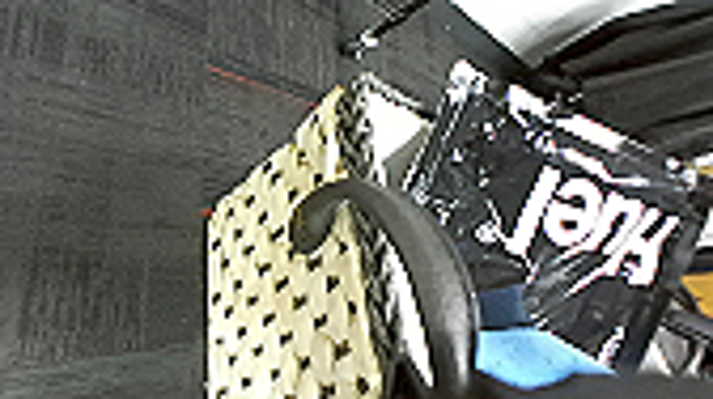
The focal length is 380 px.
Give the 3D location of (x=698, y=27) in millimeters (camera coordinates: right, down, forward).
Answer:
(1155, -609, 1259)

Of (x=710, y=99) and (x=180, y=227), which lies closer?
(x=180, y=227)

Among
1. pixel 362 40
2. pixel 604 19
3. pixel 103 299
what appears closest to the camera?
pixel 103 299

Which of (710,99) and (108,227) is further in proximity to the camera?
(710,99)

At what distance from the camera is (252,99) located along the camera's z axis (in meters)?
0.906

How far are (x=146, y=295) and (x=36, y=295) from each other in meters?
0.151

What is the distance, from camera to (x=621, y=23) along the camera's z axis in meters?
1.421

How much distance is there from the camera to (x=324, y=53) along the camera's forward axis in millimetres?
1118

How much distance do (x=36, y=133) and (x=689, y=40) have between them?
1829mm

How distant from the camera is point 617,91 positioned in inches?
54.09

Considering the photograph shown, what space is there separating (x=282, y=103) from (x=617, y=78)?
1.238 meters

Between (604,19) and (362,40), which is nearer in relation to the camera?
(362,40)

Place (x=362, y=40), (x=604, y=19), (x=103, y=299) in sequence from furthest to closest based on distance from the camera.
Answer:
(x=604, y=19)
(x=362, y=40)
(x=103, y=299)

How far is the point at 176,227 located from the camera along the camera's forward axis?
720 millimetres

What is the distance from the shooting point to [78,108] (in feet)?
2.119

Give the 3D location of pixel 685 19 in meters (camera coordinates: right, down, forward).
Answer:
(1.152, -0.660, 1.303)

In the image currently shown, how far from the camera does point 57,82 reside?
0.631m

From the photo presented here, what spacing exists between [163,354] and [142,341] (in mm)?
43

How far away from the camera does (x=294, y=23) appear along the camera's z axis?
1057mm

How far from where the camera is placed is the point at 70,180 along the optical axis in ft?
2.022

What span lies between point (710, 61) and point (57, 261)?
1.796 metres

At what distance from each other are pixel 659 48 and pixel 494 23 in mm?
620

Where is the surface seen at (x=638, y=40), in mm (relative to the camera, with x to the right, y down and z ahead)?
(1045, -619, 1375)
